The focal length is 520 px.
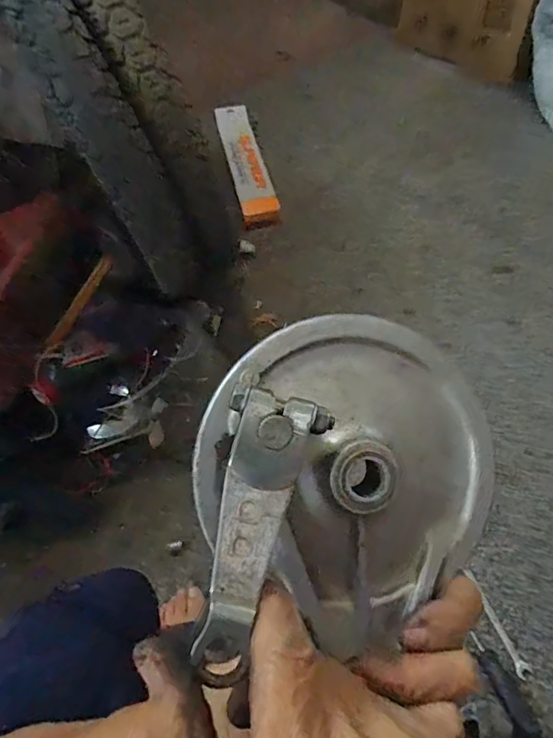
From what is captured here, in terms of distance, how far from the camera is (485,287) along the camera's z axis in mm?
994

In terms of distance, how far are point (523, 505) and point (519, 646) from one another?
0.620 feet

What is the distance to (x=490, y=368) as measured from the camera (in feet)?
2.956

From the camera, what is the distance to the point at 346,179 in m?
1.242

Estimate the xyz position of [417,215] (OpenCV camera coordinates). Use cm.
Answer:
(31.1, -34.0, 113.8)

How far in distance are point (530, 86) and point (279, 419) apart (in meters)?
1.571

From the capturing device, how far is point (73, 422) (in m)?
0.830

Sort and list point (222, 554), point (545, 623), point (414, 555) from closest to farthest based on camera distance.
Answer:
point (222, 554) < point (414, 555) < point (545, 623)

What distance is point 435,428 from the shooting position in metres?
0.231

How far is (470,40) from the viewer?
1389mm

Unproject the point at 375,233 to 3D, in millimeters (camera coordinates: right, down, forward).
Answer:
(212, -291, 1107)

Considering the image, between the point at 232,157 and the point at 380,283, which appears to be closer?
the point at 380,283

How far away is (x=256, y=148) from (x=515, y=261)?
0.693 meters

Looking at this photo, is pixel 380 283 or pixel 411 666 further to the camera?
pixel 380 283

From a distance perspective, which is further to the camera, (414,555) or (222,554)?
(414,555)

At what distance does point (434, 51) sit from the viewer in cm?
145.2

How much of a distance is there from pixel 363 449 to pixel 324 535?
1.64 inches

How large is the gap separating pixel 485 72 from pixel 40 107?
1282mm

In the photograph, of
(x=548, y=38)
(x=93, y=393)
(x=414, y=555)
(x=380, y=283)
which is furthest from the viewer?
(x=548, y=38)

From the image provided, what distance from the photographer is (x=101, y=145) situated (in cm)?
64.1

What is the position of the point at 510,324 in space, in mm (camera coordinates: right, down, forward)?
(423, -81, 931)

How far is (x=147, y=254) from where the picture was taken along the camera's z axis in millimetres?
758

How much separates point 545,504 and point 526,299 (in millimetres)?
396
